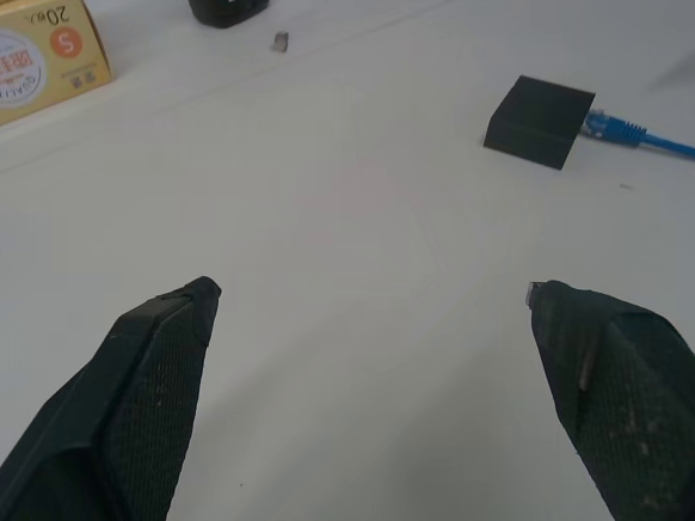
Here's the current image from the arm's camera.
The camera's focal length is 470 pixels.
Please report the distance between the lens and point (652, 480).
A: 6.4 cm
B: 11.5 cm
A
Am I right that point (225, 34) is closer to the camera than point (139, 520), or not?
A: No
B: Yes
A
Distance between point (154, 420) and point (472, 8) please
A: 28.1 cm
B: 59.1 cm
C: 40.8 cm
C
Report the depth difference of point (276, 73) with respect to point (154, 420).
A: 12.6 cm
B: 25.7 cm
C: 52.4 cm
B
Does point (140, 504) or point (472, 8) sit farther from the camera?
A: point (140, 504)
B: point (472, 8)
B
What is the distance between point (139, 520) and point (276, 73), measured point to point?
A: 31.2 cm
B: 20.9 cm
A
Estimate the distance that separates point (225, 34) and point (652, 480).
A: 27.4 cm
B: 39.4 cm
B
